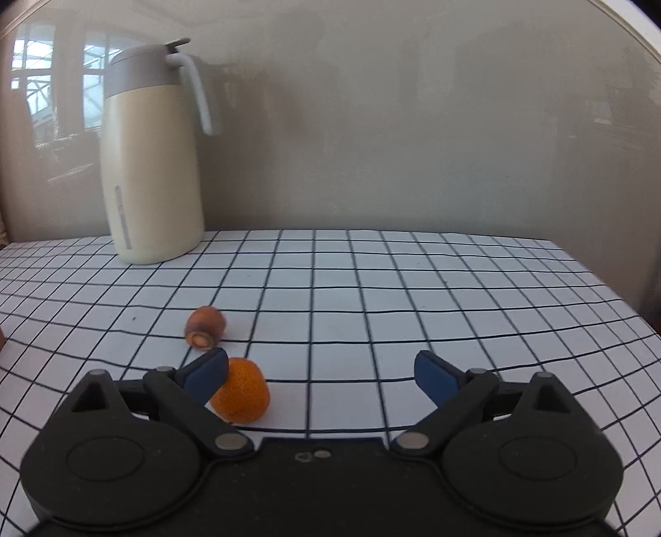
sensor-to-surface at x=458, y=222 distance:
46.4 centimeters
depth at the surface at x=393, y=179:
43.3 centimeters
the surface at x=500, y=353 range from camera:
21.8 centimeters
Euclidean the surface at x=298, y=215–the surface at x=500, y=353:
34.0 centimeters
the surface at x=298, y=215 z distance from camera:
45.8 centimeters
